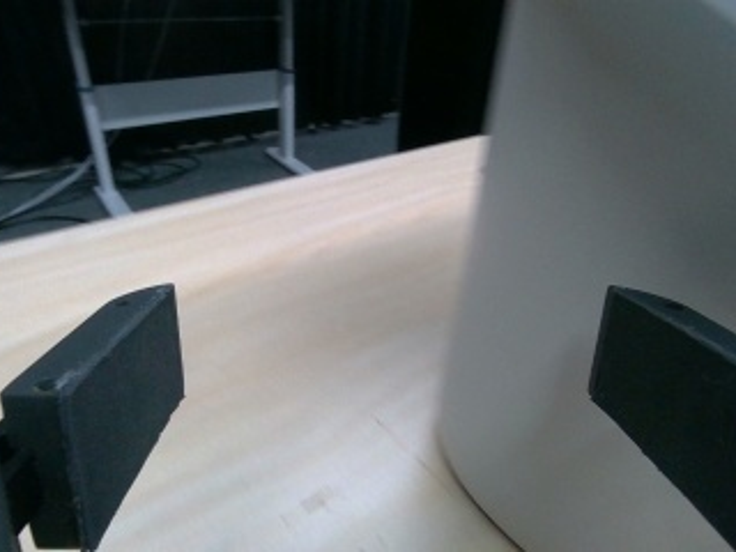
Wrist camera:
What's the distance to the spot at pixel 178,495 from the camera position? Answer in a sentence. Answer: It's roughly 18 cm from the lens.
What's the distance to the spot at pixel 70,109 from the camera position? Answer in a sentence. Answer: It's roughly 191 cm from the lens.
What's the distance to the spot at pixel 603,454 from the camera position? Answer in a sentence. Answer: It's roughly 13 cm from the lens.
